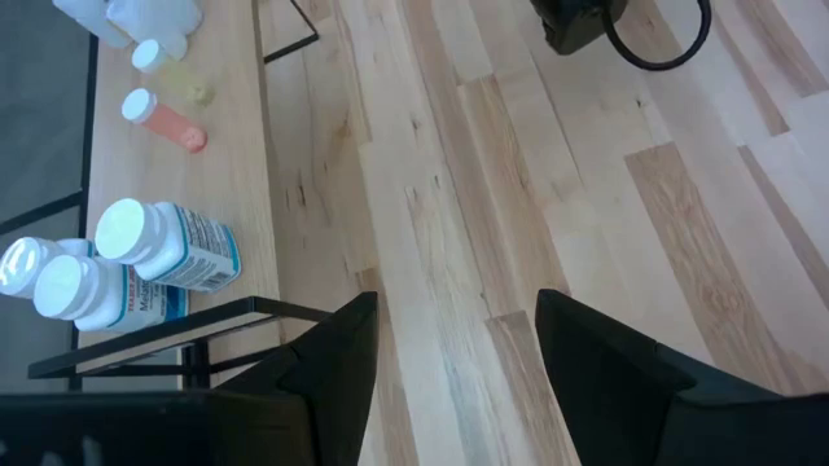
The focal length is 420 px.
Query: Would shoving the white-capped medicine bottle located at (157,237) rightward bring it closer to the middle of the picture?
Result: Yes.
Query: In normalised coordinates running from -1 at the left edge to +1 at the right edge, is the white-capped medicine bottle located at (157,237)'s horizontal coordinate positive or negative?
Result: Negative.
